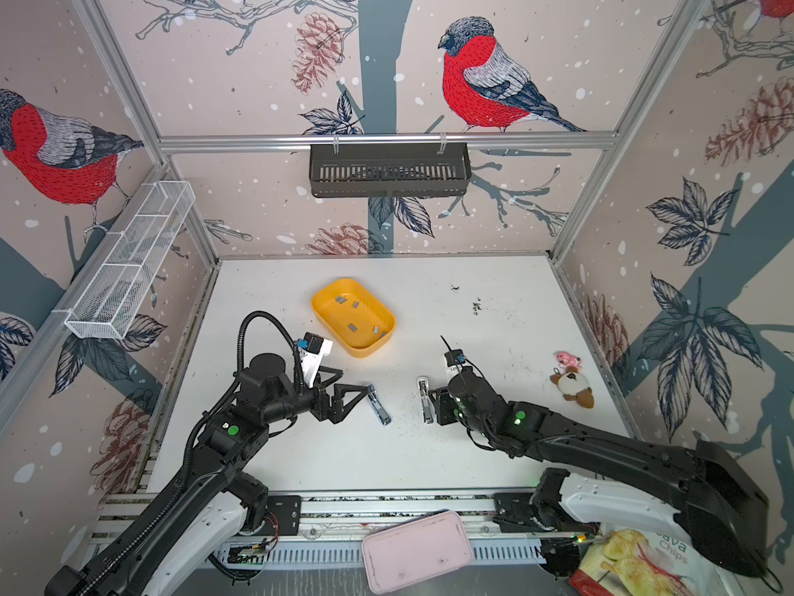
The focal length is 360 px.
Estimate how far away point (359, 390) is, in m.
0.667
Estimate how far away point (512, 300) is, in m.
1.112
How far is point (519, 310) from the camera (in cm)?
108.7
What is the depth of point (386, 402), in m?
0.902
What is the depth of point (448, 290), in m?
1.145
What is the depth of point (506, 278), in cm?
116.5
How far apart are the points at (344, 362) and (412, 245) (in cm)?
49.2
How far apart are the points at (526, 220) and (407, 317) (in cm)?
51.2
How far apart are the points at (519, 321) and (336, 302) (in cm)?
55.1
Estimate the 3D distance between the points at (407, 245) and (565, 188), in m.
0.506
